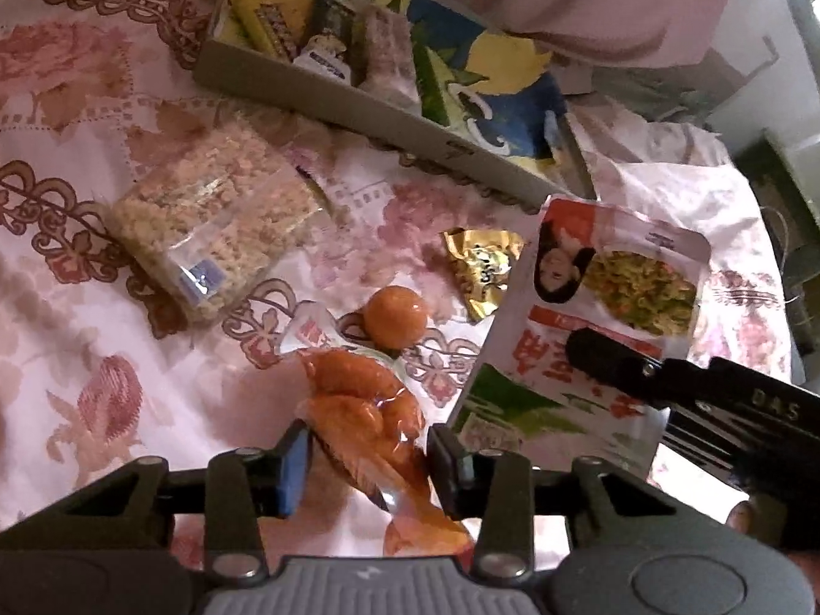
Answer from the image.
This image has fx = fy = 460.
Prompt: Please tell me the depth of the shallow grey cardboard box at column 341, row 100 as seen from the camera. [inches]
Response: Depth: 10.2 inches.

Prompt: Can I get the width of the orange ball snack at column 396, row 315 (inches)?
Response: About 1.4 inches, judging by the image.

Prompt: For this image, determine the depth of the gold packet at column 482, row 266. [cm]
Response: Roughly 29.7 centimeters.

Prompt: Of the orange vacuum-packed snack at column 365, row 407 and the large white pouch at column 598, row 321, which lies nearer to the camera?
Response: The orange vacuum-packed snack, it seems.

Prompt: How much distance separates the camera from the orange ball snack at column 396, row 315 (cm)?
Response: 23.4 centimeters from the camera.

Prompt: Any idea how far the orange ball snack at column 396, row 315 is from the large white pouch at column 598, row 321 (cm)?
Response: Somewhere around 10.1 centimeters.

